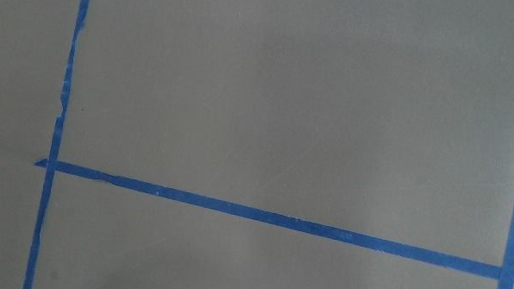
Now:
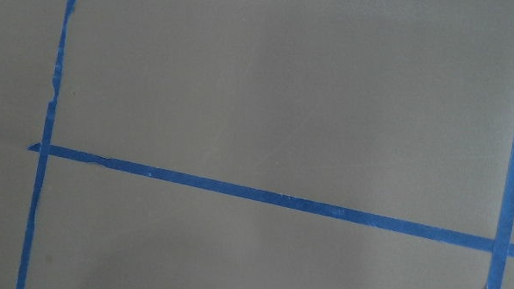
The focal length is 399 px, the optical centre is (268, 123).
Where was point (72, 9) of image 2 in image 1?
[82, 26]
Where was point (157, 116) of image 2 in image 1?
[165, 134]
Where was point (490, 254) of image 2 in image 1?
[496, 281]
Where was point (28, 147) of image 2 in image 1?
[35, 163]
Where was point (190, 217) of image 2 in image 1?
[197, 237]
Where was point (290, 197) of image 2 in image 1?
[297, 220]
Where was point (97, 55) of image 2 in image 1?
[106, 72]
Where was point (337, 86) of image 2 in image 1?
[346, 110]
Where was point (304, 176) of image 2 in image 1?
[312, 199]
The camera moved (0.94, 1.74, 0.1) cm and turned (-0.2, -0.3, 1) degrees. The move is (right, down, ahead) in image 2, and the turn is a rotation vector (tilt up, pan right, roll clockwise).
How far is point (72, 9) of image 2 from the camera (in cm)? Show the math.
In image 1: (82, 26)
Lens distortion: small
Without the rotation = (82, 26) rotated by (0.2, 0.3, -1) degrees = (83, 28)
Shift in y = 28 - 9 = 19 px
Pixels from centre = 28 - 123 = -95 px
Depth = (focal length × move down - pixels from centre × move ahead) / shift = (399 × 1.74 - (-95) × 0.1) / 19 = (694.26 - (-9.5)) / 19 = 703.76 / 19 = 37.0 cm
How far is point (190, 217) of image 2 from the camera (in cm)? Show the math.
In image 1: (197, 237)
Lens distortion: small
Without the rotation = (197, 237) rotated by (0.2, 0.3, -1) degrees = (201, 237)
Shift in y = 237 - 217 = 20 px
Pixels from centre = 237 - 123 = 114 px
Depth = (focal length × move down - pixels from centre × move ahead) / shift = (399 × 1.74 - 114 × 0.1) / 20 = (694.26 - 11.4) / 20 = 682.86 / 20 = 34.1 cm
